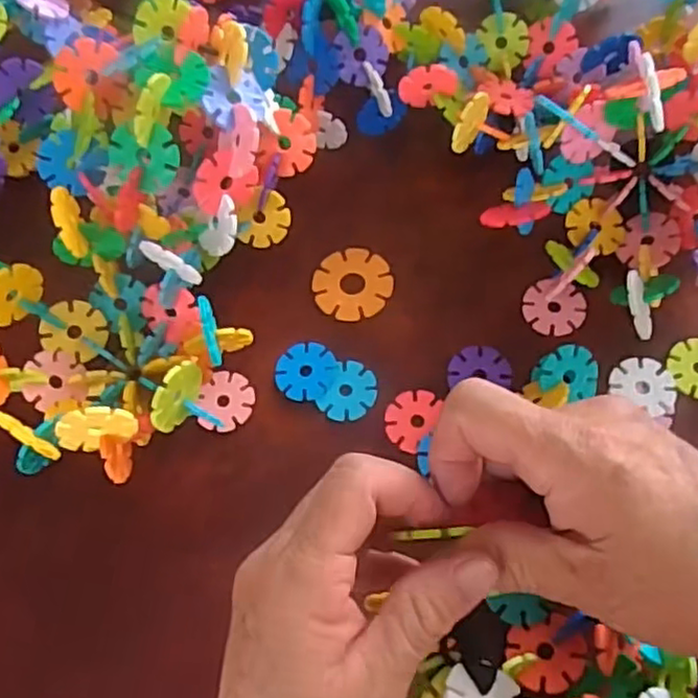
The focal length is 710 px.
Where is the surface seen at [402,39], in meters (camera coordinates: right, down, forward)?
(0.031, -0.176, 0.402)

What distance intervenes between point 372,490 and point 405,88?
0.253 metres

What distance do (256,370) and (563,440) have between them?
0.207 meters

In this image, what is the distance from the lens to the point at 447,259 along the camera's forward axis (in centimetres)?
39.6

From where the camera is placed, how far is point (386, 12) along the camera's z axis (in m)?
0.395

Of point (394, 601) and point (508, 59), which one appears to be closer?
point (394, 601)

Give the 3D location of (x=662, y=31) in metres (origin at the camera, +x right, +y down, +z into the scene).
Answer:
(0.164, -0.166, 0.371)

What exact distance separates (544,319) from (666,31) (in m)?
0.162

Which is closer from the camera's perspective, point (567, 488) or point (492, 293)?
point (567, 488)

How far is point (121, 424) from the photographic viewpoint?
0.298m

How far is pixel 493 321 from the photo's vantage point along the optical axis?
37.8cm

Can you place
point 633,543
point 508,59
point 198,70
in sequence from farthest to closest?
1. point 508,59
2. point 198,70
3. point 633,543

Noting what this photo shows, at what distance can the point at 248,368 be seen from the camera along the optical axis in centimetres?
37.6

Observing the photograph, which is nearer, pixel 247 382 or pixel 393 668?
pixel 393 668

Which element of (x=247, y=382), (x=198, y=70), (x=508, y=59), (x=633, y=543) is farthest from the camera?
(x=508, y=59)

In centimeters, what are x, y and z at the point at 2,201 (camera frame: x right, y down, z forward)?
(-19.0, -8.1, 38.8)

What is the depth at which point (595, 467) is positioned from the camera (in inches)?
7.72

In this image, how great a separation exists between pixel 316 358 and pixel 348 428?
0.135ft

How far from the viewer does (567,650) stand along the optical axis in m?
0.294

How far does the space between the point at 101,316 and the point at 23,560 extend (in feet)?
0.410

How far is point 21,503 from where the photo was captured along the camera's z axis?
0.349 metres

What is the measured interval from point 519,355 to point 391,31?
0.195 meters

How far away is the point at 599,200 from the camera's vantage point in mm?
376
